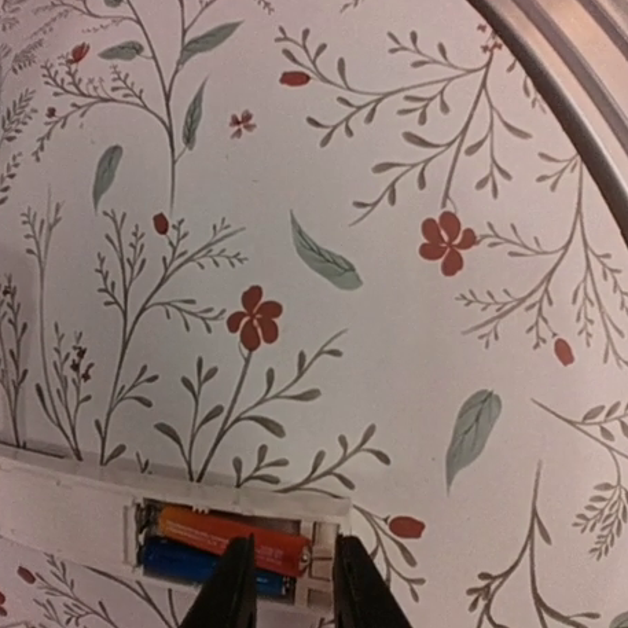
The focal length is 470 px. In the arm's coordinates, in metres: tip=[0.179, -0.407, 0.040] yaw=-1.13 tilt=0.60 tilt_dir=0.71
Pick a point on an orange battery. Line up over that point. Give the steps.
Orange battery: pixel (281, 550)
Going straight down, the gripper lands at: (309, 531)
Gap right in the image ≈ -0.007 m
Gap up in the image ≈ -0.005 m
Image right, in the arm's axes = (cos(yaw), sin(yaw)) = (cos(-1.13), sin(-1.13)) = (0.427, -0.904)
Image up, in the arm's axes = (-sin(yaw), cos(yaw)) = (0.904, 0.427)
Move = gap right · image right + gap up · image up = -0.007 · (0.427, -0.904) + (-0.005) · (0.904, 0.427) = (-0.008, 0.004) m
Goal = tip + move = (0.179, -0.407) + (-0.008, 0.004) = (0.171, -0.403) m
Distance to move = √((-0.008)² + 0.004²) = 0.009 m
Lined up before moving (within 0.02 m)? 0.009 < 0.02, so yes
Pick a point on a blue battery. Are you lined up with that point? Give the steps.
Blue battery: pixel (165, 557)
Going straight down, the gripper lands at: (309, 531)
Gap right in the image ≈ -0.040 m
Gap up in the image ≈ -0.011 m
Image right, in the arm's axes = (cos(yaw), sin(yaw)) = (cos(-1.13), sin(-1.13)) = (0.427, -0.904)
Image up, in the arm's axes = (-sin(yaw), cos(yaw)) = (0.904, 0.427)
Move = gap right · image right + gap up · image up = -0.040 · (0.427, -0.904) + (-0.011) · (0.904, 0.427) = (-0.027, 0.031) m
Goal = tip + move = (0.179, -0.407) + (-0.027, 0.031) = (0.152, -0.376) m
Distance to move = √((-0.027)² + 0.031²) = 0.041 m
Lined up (within 0.02 m)? 0.041 ≥ 0.02, so no
